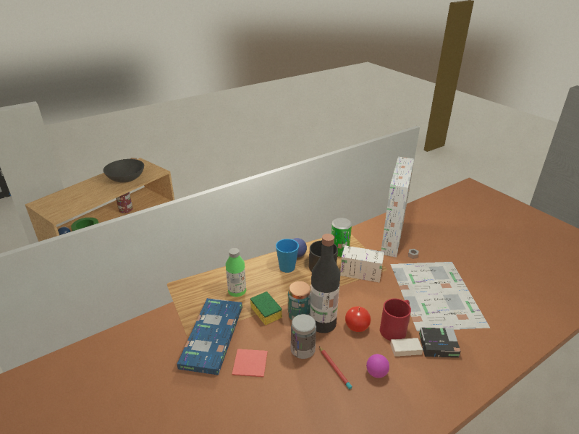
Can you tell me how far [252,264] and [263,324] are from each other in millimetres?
272

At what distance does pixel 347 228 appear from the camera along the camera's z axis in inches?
58.62

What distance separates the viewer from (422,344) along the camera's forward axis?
1.23m

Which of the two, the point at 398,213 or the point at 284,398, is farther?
the point at 398,213

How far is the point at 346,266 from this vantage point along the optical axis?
1.44 metres

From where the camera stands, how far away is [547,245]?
1612mm

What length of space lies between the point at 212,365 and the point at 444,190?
4.128 feet

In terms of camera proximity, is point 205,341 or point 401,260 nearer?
point 205,341

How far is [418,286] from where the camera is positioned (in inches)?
56.24

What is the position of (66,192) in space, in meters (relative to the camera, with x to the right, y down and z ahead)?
(-0.998, -0.108, 2.039)

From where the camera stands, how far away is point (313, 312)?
124.3cm

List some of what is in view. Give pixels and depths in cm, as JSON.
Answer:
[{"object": "box", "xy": [396, 205], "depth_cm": 144.8}, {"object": "sponge", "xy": [265, 307], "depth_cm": 129.8}, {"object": "block", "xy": [406, 347], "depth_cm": 119.9}]

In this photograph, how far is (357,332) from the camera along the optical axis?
1.27m

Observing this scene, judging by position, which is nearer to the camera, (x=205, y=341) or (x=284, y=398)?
(x=284, y=398)

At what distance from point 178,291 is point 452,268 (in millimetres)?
888

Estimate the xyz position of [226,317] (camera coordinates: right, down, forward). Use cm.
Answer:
(-17.8, 28.4, 128.4)

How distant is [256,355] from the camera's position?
1.20 metres

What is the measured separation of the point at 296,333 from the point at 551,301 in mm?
806
